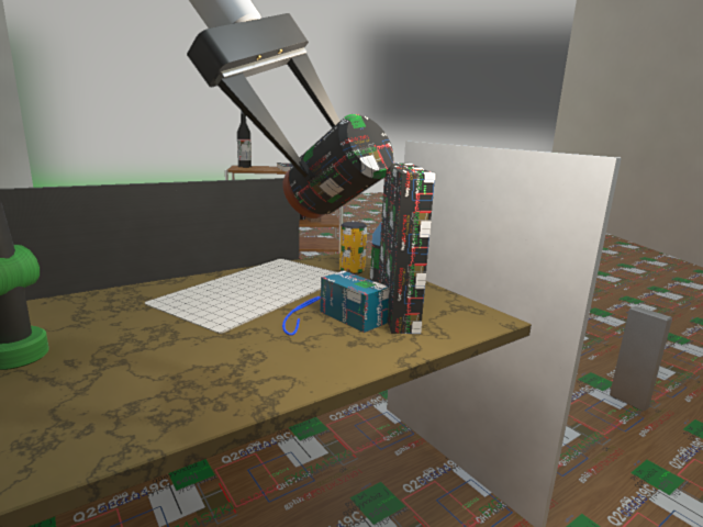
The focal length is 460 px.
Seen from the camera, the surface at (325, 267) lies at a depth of one hundred nineteen centimetres.
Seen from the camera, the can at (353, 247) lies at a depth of one hundred twelve centimetres.
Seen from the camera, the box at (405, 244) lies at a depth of seventy-eight centimetres.
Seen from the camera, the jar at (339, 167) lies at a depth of forty-five centimetres.
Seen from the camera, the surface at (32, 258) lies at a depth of sixty-eight centimetres.
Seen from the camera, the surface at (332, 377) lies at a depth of sixty-eight centimetres.
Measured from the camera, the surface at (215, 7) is forty-five centimetres away.
